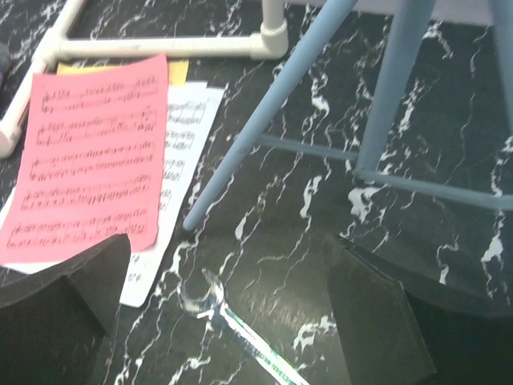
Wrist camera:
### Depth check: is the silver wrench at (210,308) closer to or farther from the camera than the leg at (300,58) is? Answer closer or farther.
farther

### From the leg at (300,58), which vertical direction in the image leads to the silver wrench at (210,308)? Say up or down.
down

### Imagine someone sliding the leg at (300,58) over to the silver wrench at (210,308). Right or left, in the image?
left

